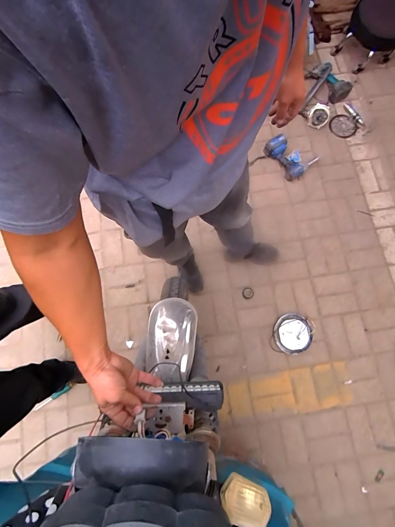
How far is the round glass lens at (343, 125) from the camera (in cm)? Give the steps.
Edges: (328, 126), (358, 126)
Real size: about 16.9 cm
Apparent size = 358 - 328 = 30 px
Focal length: about 260 px
Distance = focal length * real size / apparent size = 260 * 16.9 / 30 = 146.5 cm
